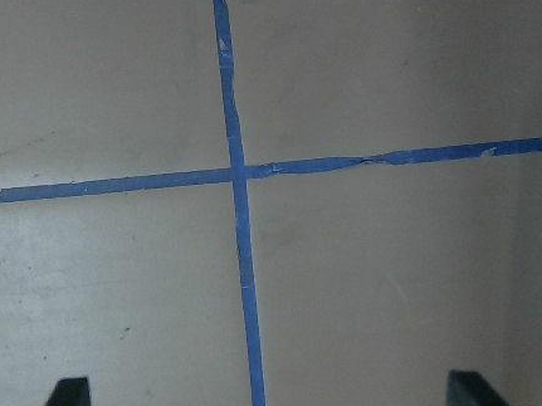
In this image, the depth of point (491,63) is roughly 0.415 metres.
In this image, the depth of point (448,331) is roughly 0.450 metres.
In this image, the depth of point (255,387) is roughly 0.451 metres.
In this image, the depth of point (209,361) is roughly 0.445 metres.
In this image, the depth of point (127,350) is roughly 0.440 metres.
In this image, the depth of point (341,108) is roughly 0.416 metres.
